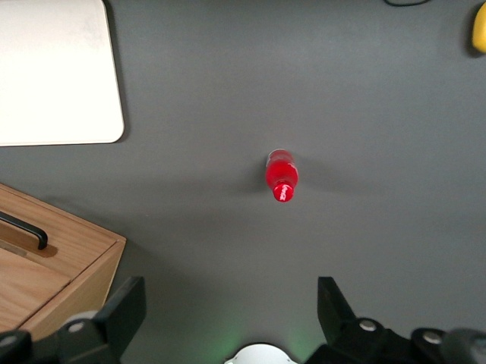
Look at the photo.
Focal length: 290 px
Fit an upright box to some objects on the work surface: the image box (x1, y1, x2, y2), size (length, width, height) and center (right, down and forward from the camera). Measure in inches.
red plastic bottle: [266, 149, 298, 202]; [1.8, 1.6, 7.6]; [2.4, -0.8, 19.0] in

